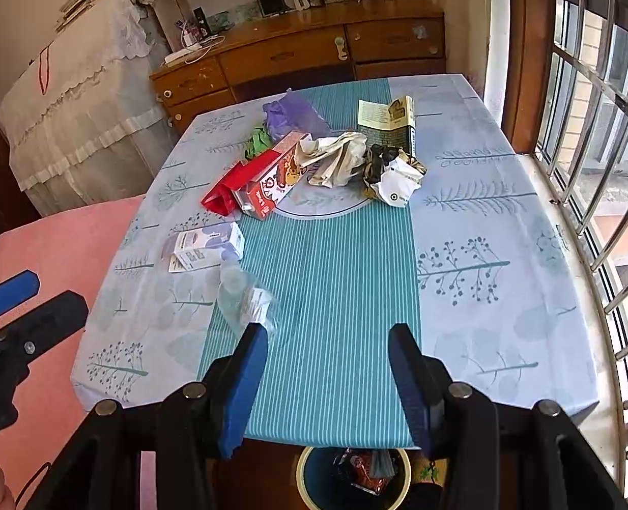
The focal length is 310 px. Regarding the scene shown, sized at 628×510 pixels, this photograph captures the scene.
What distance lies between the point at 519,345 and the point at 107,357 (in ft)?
1.60

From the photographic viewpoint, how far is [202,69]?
1.01 m

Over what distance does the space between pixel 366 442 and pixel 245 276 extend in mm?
210

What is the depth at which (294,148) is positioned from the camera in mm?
409

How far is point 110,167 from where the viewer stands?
1.33 metres

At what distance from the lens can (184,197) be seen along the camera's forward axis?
1.632ft

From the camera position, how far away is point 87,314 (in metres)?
0.12

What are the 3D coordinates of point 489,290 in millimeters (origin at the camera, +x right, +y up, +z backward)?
(176, -37, -279)

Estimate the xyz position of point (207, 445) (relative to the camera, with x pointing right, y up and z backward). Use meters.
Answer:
(-0.028, -0.049, -0.067)

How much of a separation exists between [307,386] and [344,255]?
148 mm

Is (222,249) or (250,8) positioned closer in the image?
(222,249)

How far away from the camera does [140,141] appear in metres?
1.21

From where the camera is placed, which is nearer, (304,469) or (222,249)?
(222,249)

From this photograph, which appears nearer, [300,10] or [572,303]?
[572,303]

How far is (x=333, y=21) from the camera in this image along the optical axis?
83.3cm

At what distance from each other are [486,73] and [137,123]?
4.414 ft

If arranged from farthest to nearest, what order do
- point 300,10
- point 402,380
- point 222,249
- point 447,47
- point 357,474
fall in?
point 300,10 > point 447,47 > point 357,474 > point 222,249 > point 402,380

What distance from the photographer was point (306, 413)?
25.8cm

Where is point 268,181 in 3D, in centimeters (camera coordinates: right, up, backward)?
(-5.9, 9.3, -39.0)

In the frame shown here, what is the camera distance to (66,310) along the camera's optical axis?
0.340 ft

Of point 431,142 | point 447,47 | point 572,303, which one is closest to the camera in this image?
point 572,303

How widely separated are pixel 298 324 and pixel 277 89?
1.05 meters

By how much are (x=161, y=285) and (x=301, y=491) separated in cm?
50.7
